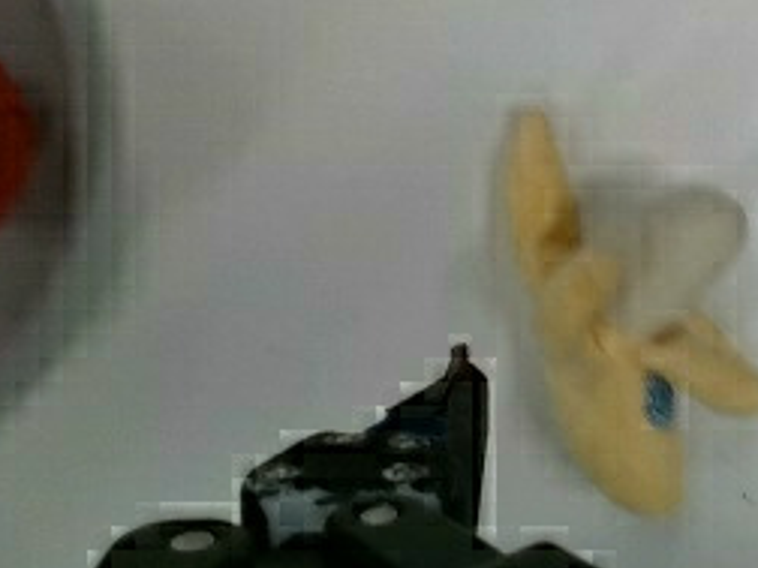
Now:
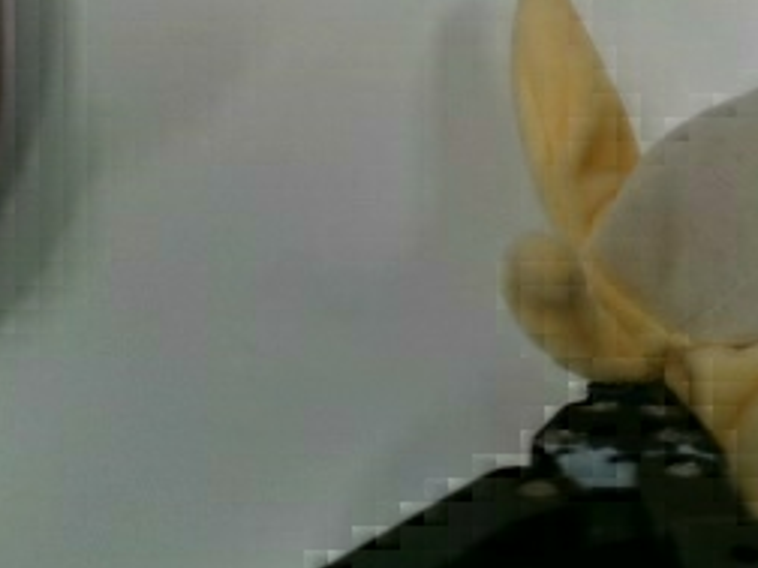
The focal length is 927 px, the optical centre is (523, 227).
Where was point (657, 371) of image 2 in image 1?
moved
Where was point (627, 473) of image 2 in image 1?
on the gripper
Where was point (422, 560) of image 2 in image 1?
on the gripper
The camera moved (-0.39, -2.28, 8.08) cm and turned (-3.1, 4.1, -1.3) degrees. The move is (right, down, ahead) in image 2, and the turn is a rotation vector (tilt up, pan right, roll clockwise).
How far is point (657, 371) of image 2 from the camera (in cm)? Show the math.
Same point in image 1: it moved, so can't triangulate
Depth ≈ 16.0 cm
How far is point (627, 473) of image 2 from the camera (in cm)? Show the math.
Same point in image 1: it moves with the camera, so can't triangulate
Depth ≈ 11.3 cm
